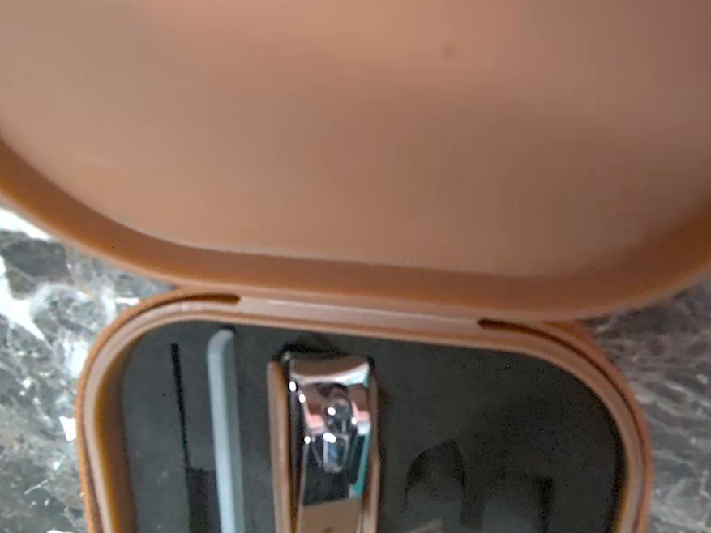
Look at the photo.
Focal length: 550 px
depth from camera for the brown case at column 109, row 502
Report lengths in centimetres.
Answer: 11.3cm
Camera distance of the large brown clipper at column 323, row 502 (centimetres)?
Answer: 10.4cm
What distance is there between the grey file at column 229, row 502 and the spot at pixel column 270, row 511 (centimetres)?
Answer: 0.9cm
